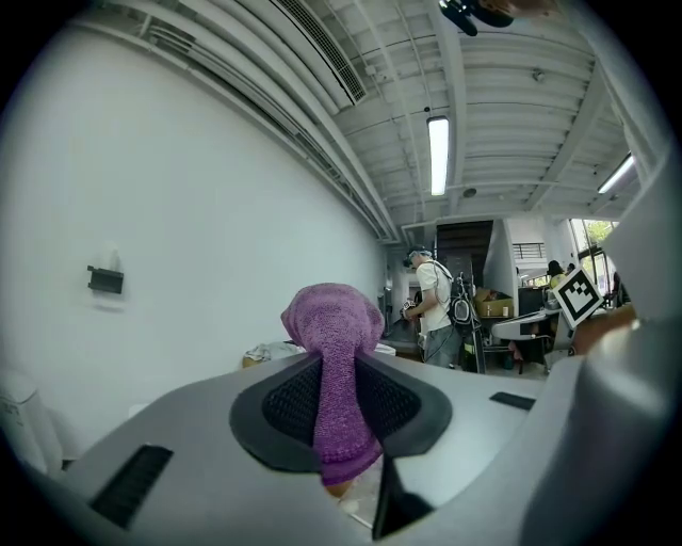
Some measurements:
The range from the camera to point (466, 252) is 314.4 centimeters.
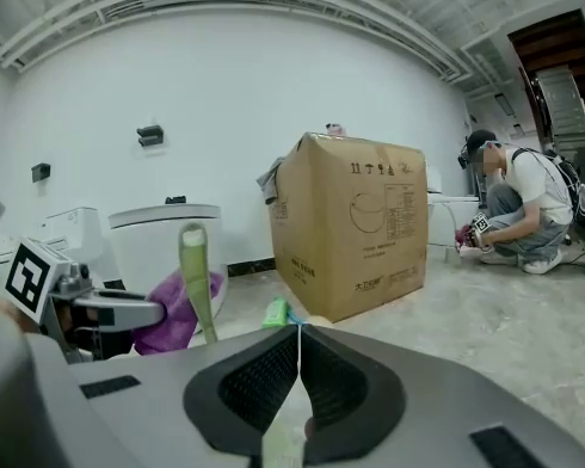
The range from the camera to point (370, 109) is 146.0 centimeters.
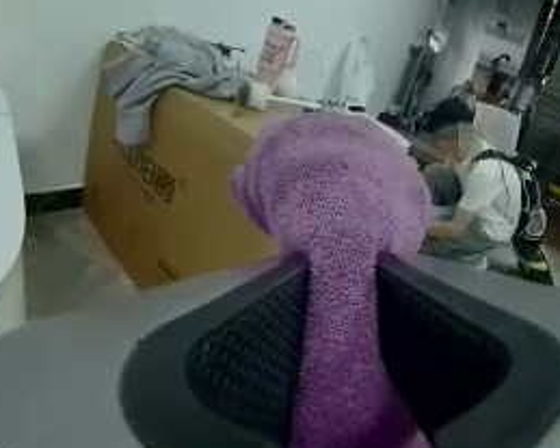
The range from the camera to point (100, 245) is 114.3 centimeters.
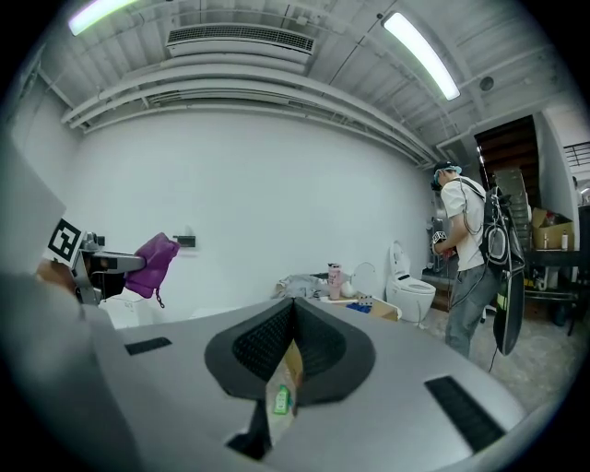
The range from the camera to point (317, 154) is 143.9 centimeters.
